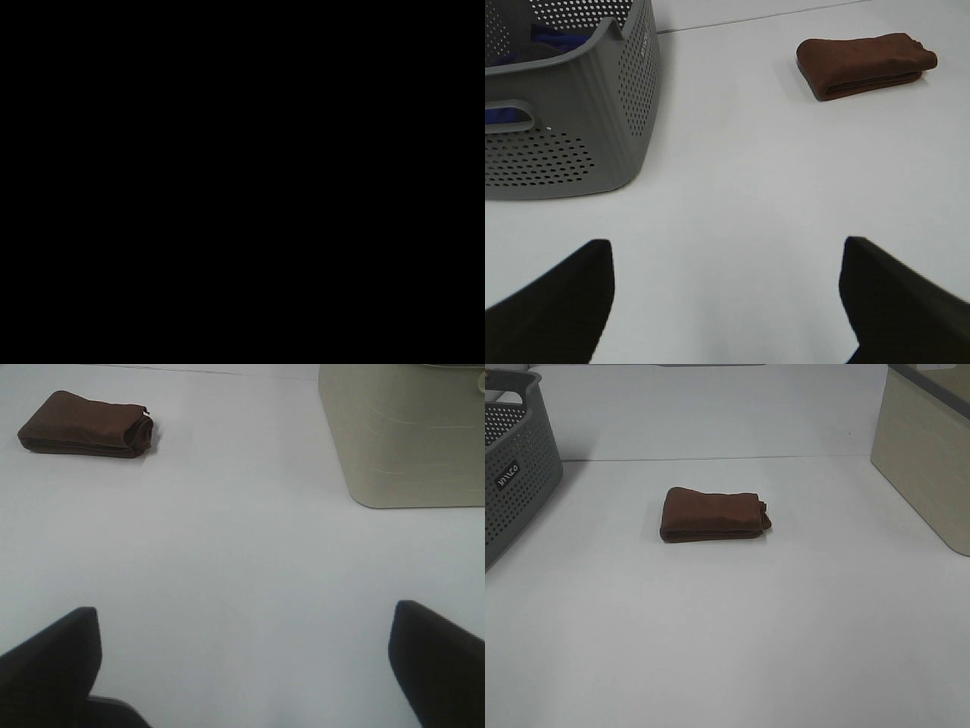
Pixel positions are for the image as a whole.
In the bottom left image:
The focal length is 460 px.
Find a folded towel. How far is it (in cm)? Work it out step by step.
Location: (86, 423)
Edges: (27, 420), (153, 428)
Size in the image = √((153 − 27)² + (428 − 420)²) = 126 px
Physical size ≈ 13.4 cm
Distance from the camera = focal length × physical size ÷ size in the image = 460 × 13.4 ÷ 126 = 48.9 cm
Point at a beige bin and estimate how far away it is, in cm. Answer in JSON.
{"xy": [401, 433], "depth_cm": 40.0}
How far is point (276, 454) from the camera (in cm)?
53.3
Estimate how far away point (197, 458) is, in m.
0.517
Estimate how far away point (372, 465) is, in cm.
43.7
